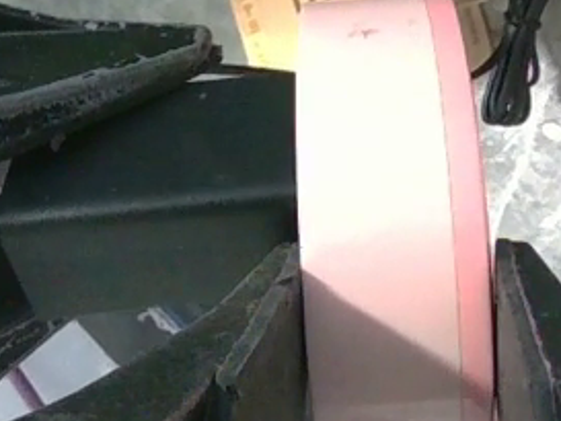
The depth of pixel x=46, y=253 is 15.5 cm.
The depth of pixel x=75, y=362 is 51.9 cm.
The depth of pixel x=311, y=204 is 13.4 cm.
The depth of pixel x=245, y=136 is 15.4 cm.
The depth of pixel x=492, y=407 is 13.2 cm.
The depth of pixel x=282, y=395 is 12.5 cm.
